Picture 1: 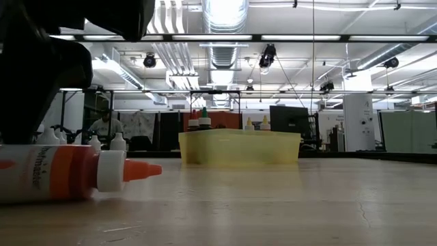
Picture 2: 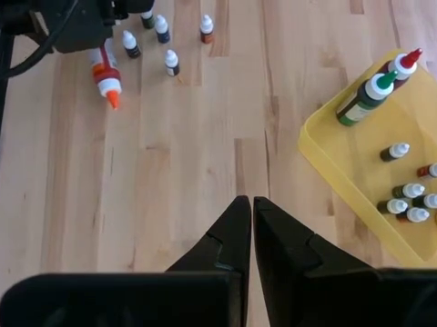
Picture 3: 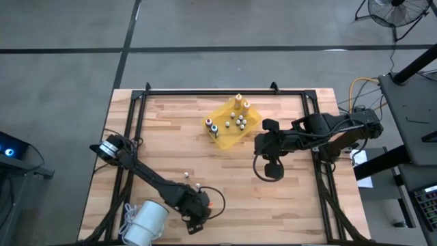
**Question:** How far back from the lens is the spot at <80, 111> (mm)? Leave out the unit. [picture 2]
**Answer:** 419

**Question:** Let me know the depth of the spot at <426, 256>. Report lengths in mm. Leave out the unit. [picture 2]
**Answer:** 382

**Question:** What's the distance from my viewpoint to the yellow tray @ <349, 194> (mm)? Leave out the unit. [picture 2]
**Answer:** 366

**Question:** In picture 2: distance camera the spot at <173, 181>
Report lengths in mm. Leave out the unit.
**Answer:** 400

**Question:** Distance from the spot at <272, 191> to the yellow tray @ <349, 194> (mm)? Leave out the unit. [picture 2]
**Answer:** 97

